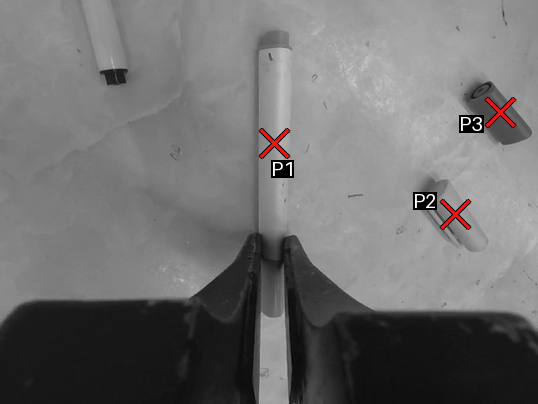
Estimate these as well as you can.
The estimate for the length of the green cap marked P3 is 1.3 in.
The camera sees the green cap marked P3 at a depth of 5.7 in.
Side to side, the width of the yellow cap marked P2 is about 0.6 in.
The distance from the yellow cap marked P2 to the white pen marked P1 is 3.7 in.
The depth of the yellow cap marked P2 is 6.1 in.
